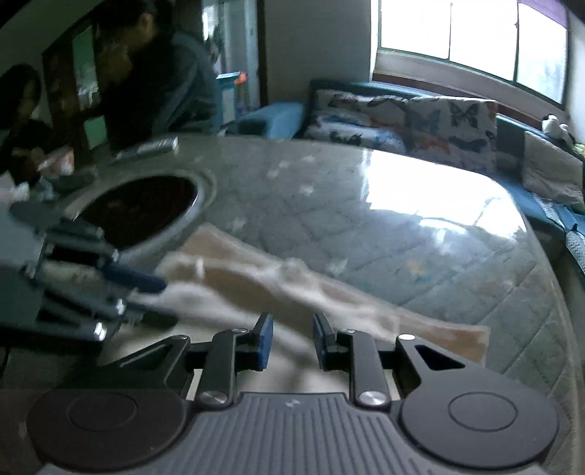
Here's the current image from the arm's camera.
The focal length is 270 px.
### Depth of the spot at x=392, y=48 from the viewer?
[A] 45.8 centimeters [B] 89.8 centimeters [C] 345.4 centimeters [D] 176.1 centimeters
D

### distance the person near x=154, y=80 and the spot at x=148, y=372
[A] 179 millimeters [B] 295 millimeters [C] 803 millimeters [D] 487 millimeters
C

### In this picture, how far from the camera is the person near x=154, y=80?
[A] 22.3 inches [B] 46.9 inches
A

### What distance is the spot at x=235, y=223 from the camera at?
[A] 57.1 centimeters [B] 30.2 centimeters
B

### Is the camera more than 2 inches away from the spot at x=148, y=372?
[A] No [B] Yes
B

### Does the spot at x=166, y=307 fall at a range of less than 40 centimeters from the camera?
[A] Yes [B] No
A

